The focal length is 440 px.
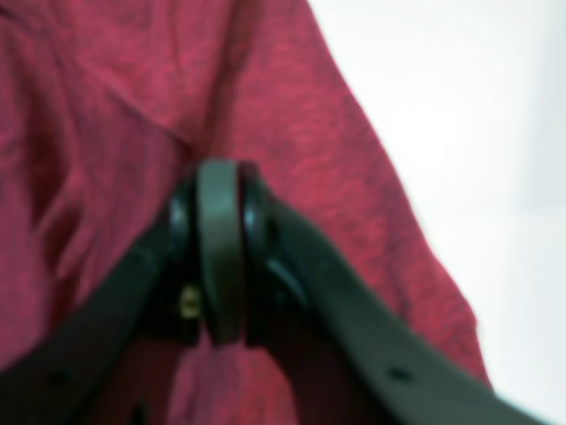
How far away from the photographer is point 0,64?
15.5 cm

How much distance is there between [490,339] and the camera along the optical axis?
15.5 centimetres

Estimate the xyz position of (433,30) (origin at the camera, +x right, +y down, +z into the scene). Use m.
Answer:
(0.054, -0.066, 0.170)

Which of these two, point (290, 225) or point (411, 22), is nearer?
point (290, 225)

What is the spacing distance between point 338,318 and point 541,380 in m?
0.122

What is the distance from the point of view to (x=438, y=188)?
6.34 inches

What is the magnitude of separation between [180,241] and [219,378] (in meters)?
0.072

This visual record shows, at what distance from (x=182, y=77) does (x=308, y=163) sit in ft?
0.182

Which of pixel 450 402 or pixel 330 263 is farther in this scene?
pixel 330 263

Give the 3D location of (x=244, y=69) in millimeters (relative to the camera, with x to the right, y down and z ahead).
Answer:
(-15, -53, 164)

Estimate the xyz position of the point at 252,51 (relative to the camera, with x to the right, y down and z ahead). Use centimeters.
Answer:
(-1.2, -6.0, 16.5)

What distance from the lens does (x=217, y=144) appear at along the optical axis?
0.521ft

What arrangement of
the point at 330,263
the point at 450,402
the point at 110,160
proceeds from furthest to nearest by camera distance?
the point at 110,160 → the point at 330,263 → the point at 450,402

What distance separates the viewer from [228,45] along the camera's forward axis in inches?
6.40

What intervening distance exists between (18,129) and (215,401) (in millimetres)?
120

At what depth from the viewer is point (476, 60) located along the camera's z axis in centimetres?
16.9

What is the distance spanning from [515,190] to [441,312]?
0.166 ft

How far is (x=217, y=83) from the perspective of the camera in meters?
0.161

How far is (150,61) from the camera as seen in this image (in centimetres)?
15.9

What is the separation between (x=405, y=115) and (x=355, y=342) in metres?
0.118

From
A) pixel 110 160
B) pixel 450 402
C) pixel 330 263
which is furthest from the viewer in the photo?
pixel 110 160

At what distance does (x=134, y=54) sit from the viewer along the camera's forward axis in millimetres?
160
